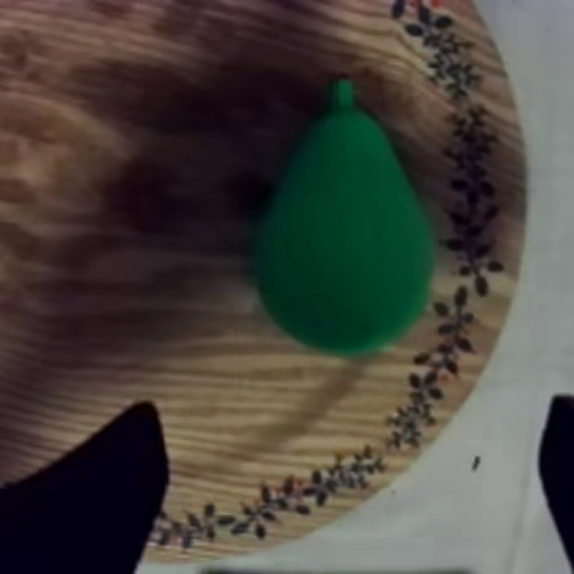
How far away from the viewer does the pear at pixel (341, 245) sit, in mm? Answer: 179 millimetres
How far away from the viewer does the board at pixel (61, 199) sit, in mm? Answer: 196 millimetres
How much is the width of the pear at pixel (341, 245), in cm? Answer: 5.6 centimetres
